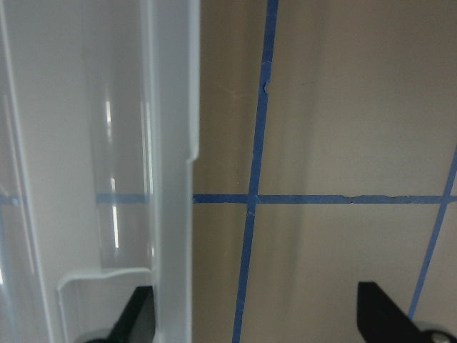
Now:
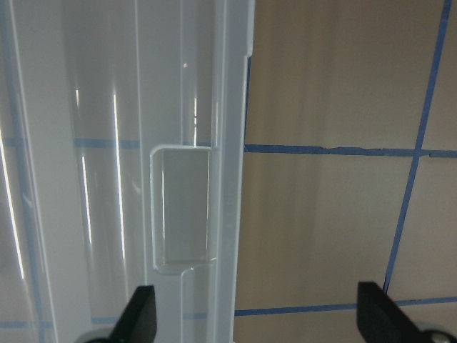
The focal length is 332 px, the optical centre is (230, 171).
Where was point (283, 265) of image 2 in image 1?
[295, 321]
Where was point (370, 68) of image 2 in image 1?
[400, 110]
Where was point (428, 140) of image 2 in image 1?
out of view
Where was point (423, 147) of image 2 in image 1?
[452, 194]
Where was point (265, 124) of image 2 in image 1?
[281, 173]
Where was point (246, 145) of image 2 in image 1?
[260, 196]
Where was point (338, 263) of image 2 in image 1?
[355, 316]
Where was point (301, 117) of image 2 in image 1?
[322, 164]
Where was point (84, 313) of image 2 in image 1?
out of view
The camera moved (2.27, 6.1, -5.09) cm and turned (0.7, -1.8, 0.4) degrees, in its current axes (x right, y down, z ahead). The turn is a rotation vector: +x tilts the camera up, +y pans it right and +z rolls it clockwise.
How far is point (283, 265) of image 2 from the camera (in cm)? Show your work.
Match in image 1: (295, 321)
Lens distortion: small
With the camera's turn undone = (295, 321) rotated by (-0.7, 1.8, -0.4) degrees = (307, 326)
Disparity in y = 326 - 265 = 61 px
Pixels from centre = 326 - 171 = 155 px
Depth = (focal length × move down - pixels from centre × move ahead) / disparity = (332 × 6.1 - 155 × (-5.09)) / 61 = (2025.2 - (-788.95)) / 61 = 2814.15 / 61 = 46.1 cm
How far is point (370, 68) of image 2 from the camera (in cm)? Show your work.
Match in image 1: (400, 110)
Lens distortion: small
With the camera's turn undone = (400, 110) rotated by (-0.7, 1.8, -0.4) degrees = (413, 112)
Disparity in y = 112 - 68 = 44 px
Pixels from centre = 112 - 171 = -59 px
Depth = (focal length × move down - pixels from centre × move ahead) / disparity = (332 × 6.1 - (-59) × (-5.09)) / 44 = (2025.2 - 300.31) / 44 = 1724.89 / 44 = 39.2 cm
